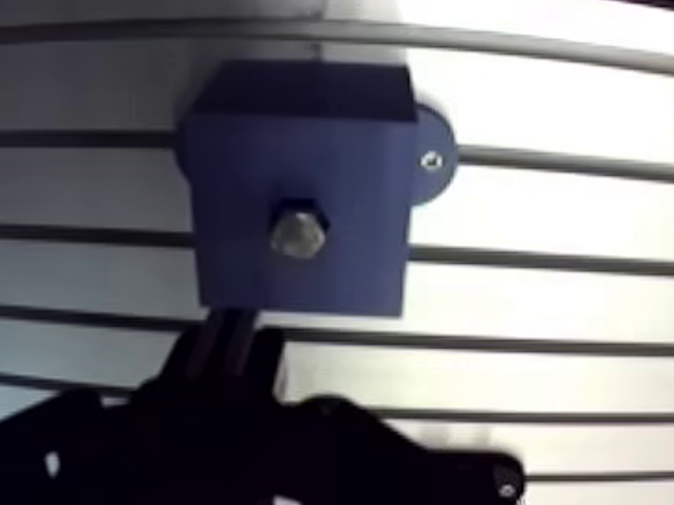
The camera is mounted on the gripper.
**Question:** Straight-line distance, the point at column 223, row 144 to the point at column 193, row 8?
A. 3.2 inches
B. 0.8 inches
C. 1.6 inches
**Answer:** A

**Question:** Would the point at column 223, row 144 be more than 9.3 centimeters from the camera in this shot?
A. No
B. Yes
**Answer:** B

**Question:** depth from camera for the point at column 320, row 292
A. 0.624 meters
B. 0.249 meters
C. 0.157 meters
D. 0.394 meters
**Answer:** B

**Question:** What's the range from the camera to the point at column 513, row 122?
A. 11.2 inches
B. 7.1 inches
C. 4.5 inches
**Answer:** A

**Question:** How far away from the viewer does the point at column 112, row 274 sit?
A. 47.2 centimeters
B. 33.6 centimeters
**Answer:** B

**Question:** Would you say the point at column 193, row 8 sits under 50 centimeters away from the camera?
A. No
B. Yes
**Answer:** B

